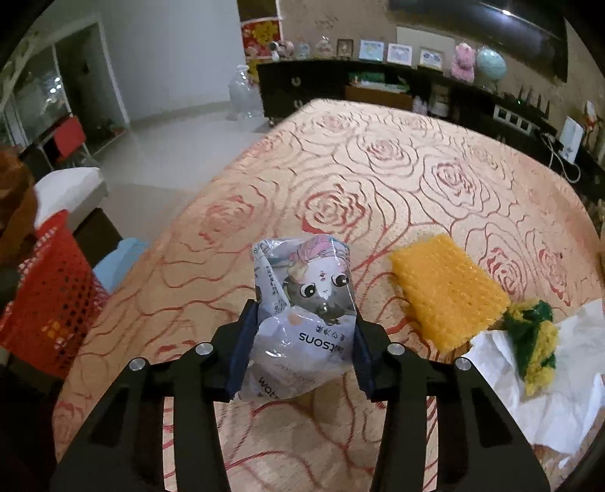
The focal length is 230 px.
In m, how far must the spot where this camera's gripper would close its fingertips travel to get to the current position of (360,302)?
0.041

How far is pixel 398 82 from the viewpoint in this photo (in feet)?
2.989

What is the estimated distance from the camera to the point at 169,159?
50.17 inches

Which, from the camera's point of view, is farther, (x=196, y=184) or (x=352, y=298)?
(x=196, y=184)

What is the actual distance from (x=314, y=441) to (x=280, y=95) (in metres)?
1.426

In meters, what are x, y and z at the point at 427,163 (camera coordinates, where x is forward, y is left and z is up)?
(0.249, -0.159, 0.108)

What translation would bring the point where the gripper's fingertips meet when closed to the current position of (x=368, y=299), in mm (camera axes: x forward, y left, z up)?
(16, -43, 4)

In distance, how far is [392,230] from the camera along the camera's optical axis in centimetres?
18.1

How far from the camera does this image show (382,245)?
6.79 inches

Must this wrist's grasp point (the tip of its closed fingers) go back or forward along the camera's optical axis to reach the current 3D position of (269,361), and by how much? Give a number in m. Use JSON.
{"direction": "back", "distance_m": 0.036}

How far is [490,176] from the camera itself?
0.766ft

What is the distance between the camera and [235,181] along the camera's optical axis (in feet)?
0.801

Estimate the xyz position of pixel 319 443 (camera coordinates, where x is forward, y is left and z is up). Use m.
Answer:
(0.091, -0.010, -0.102)

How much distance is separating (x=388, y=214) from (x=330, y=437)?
6.92 inches

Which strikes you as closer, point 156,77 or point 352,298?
point 352,298

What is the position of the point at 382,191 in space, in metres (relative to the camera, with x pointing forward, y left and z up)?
(0.215, -0.080, 0.057)

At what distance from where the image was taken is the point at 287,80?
3.393 feet

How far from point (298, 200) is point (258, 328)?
13.7 cm

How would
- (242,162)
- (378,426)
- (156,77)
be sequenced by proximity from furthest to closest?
1. (156,77)
2. (242,162)
3. (378,426)

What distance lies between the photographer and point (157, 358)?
0.408ft

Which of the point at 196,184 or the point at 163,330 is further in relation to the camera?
the point at 196,184

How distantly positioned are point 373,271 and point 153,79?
3.030 metres

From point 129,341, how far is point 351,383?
0.159m

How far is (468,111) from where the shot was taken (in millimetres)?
722

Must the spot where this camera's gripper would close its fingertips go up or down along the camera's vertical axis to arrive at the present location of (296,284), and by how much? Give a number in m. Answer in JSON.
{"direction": "up", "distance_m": 0.020}

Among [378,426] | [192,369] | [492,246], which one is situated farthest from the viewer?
[492,246]

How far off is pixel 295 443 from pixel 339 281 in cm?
9.2
